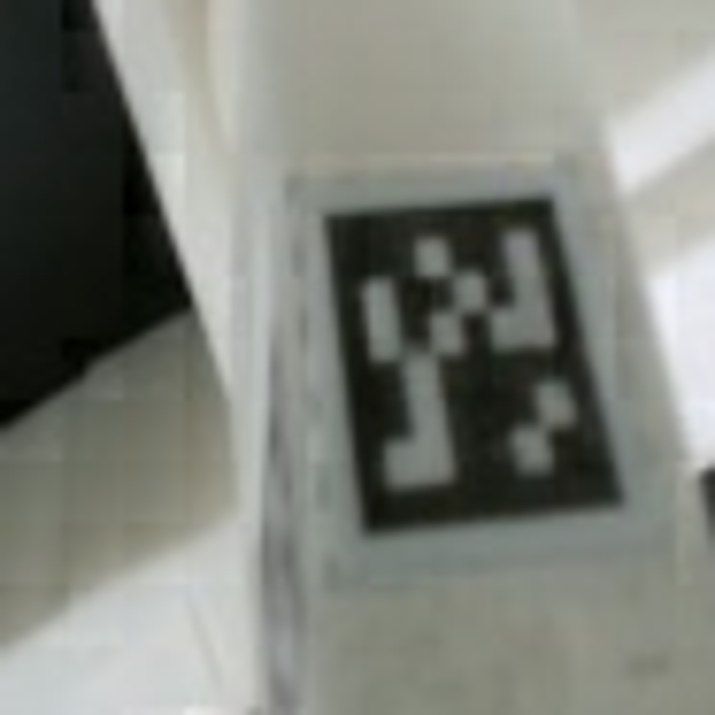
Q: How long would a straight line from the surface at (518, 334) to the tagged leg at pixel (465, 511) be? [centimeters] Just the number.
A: 1.2
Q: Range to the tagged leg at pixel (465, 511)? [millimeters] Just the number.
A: 89
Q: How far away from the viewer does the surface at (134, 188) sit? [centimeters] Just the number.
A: 17.5
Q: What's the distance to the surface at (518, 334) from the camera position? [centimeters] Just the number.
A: 9.7
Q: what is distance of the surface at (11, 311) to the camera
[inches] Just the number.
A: 7.1
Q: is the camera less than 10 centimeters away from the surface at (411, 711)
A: Yes
